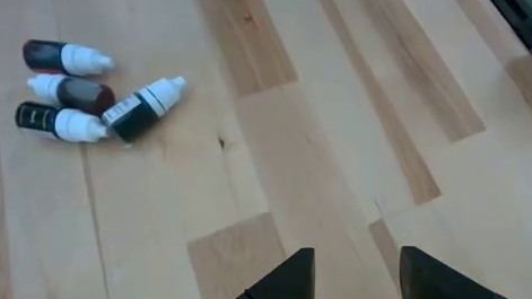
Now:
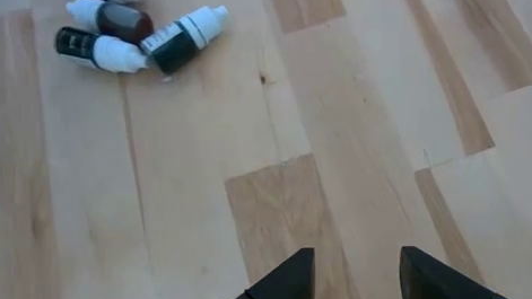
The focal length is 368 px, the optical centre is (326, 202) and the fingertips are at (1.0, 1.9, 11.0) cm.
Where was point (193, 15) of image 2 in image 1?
[152, 86]
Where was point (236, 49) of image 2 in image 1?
[195, 114]
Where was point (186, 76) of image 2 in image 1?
[148, 142]
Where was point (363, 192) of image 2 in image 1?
[321, 246]
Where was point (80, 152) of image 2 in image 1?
[41, 222]
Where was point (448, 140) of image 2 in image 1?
[398, 191]
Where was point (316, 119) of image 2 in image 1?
[273, 178]
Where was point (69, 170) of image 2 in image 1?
[29, 240]
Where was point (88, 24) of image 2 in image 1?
[49, 98]
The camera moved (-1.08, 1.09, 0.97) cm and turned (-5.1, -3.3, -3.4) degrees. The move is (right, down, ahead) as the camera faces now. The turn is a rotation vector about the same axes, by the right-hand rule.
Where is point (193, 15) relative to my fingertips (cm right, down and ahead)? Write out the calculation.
Match in image 1: (152, 86)
Lens distortion: small
With the camera's turn undone = (152, 86) rotated by (5.1, 3.3, 3.4) degrees = (180, 43)
Disparity in y = 43 - 15 = 28 px
Pixels from centre = 43 - 202 = -159 px
Depth = (focal length * move down - pixels from centre * move ahead) / disparity = (368 * 1.09 - (-159) * 0.97) / 28 = (401.12 - (-154.23)) / 28 = 555.35 / 28 = 19.8 cm
Right of the camera = (x - centre x) * depth / focal length = (193 - 326) * 19.8 / 368 = -7.2 cm
Down from the camera = (y - centre y) * depth / focal length = (15 - 202) * 19.8 / 368 = -10.1 cm
Offset = (right, down, depth) - fingertips = (-7.2, -10.1, 19.8) - (1.0, 1.9, 11.0) = (-8.2, -12.0, 8.8) cm
If I closed now, would that point be between the fingertips? no
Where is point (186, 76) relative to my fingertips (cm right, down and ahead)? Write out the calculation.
Match in image 1: (148, 142)
Lens distortion: small
With the camera's turn undone = (148, 142) rotated by (5.1, 3.3, 3.4) degrees = (175, 100)
Disparity in y = 100 - 76 = 24 px
Pixels from centre = 100 - 202 = -102 px
Depth = (focal length * move down - pixels from centre * move ahead) / disparity = (368 * 1.09 - (-102) * 0.97) / 24 = (401.12 - (-98.94)) / 24 = 500.06 / 24 = 20.8 cm
Right of the camera = (x - centre x) * depth / focal length = (186 - 326) * 20.8 / 368 = -7.9 cm
Down from the camera = (y - centre y) * depth / focal length = (76 - 202) * 20.8 / 368 = -7.1 cm
Offset = (right, down, depth) - fingertips = (-7.9, -7.1, 20.8) - (1.0, 1.9, 11.0) = (-8.9, -9.0, 9.8) cm
If I closed now, would that point be between the fingertips? no
